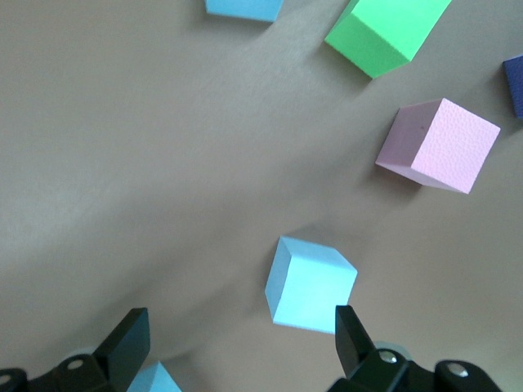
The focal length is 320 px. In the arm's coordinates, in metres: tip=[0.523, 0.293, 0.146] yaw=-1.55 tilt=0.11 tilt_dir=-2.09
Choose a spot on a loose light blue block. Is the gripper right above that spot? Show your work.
Loose light blue block: at (310, 284)
Going straight down, the gripper lands at: (237, 232)
Gap right in the image ≈ 0.059 m
Gap up in the image ≈ -0.031 m
Image right, in the arm's axes = (cos(yaw), sin(yaw)) = (cos(-1.55), sin(-1.55)) = (0.021, -1.000)
Image up, in the arm's axes = (-sin(yaw), cos(yaw)) = (1.000, 0.021)
Move = gap right × image right + gap up × image up = 0.059 × (0.021, -1.000) + (-0.031) × (1.000, 0.021) = (-0.030, -0.060) m
Goal = tip + move = (0.523, 0.293) + (-0.030, -0.060) = (0.493, 0.233) m
Length of the move = √((-0.030)² + (-0.060)²) = 0.067 m
Lined up (within 0.02 m)? 0.067 ≥ 0.02, so no
